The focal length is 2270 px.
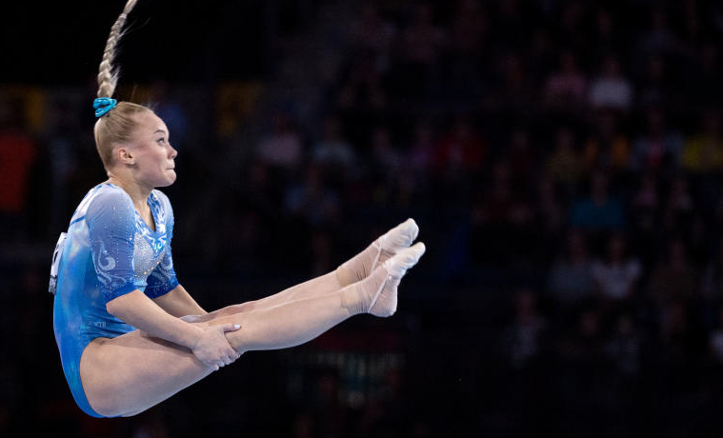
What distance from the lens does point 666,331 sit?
17.1m

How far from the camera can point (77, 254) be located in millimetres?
9654

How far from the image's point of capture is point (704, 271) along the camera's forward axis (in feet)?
59.6

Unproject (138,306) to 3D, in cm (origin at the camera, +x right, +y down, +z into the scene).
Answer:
(-91, 35, 923)

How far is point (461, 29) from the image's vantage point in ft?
71.0

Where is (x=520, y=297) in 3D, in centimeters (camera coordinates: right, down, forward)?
(122, 61, 1744)

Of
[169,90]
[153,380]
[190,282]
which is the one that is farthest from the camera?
[169,90]

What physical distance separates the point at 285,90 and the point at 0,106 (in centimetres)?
284

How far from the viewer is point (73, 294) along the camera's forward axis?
9764mm

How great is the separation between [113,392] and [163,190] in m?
9.62

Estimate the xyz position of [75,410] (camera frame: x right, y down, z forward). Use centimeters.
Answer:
(-221, 148, 1756)

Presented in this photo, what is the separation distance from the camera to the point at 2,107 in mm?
21564

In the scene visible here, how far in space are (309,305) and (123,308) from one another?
0.82 meters

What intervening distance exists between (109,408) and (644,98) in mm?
12120

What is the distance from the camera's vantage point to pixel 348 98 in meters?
21.0

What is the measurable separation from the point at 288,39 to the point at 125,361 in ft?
46.5

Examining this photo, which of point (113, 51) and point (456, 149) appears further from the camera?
point (456, 149)

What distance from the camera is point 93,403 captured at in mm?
9663

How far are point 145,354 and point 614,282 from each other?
29.4ft

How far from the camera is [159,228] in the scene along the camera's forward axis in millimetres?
10205

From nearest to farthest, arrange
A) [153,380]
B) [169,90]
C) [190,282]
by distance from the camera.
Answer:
[153,380] < [190,282] < [169,90]

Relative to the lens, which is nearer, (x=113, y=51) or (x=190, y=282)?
(x=113, y=51)

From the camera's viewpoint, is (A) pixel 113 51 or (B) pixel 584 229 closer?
(A) pixel 113 51
